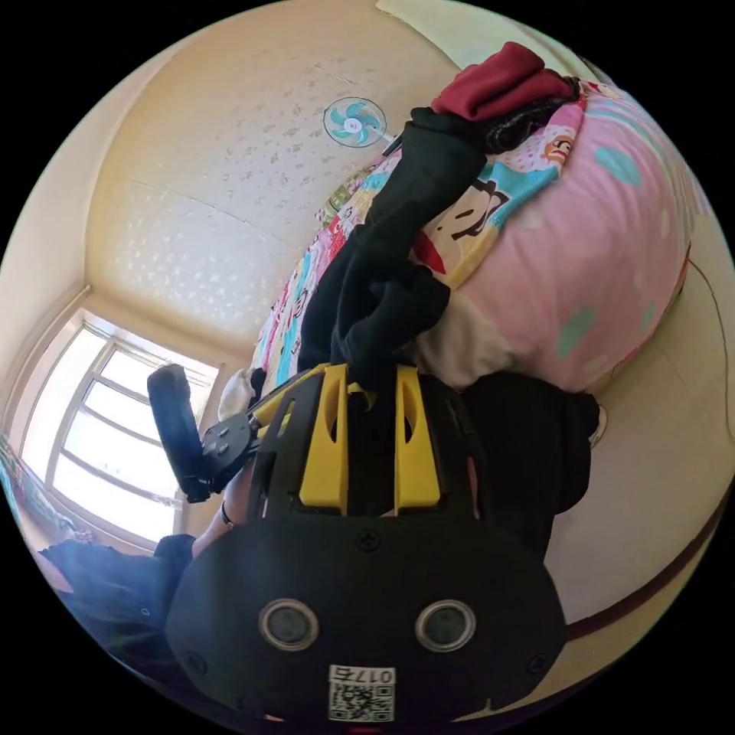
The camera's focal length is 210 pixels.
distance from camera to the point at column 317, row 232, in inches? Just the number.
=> 60
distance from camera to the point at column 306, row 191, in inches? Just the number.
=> 50
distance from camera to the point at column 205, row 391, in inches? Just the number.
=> 81
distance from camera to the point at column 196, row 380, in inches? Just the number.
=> 80
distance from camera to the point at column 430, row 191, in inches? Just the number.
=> 10
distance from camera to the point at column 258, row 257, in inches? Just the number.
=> 63
